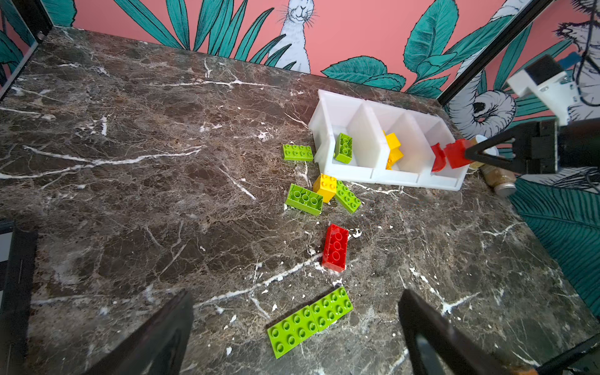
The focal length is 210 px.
### To move the red cube seen at x=336, y=240 onto the spot where the yellow brick seen at x=326, y=184 is, which way and how far in camera left/right, up/down and forward/back? Use cm.
left by 1.3 / up by 8.6 / forward by 2.8

### Quick one: in the image, is the red cube seen at x=336, y=240 down or up from the long green brick seen at x=290, y=332?
up

### is the studded green brick seen at x=303, y=199 down or up from the long green brick seen at x=290, y=332 in the frame
up

